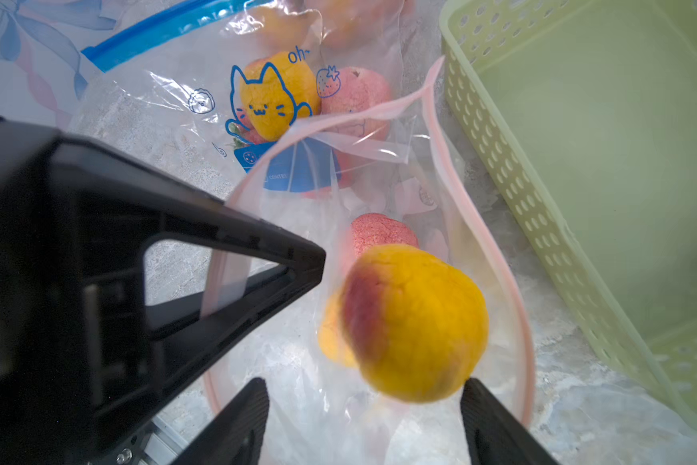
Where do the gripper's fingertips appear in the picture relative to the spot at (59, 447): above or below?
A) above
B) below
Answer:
A) above
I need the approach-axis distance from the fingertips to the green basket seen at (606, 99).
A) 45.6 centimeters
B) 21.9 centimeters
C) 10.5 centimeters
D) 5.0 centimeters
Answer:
B) 21.9 centimeters
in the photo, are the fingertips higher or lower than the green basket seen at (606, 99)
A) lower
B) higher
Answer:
A) lower
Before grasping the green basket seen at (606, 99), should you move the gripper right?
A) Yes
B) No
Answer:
A) Yes
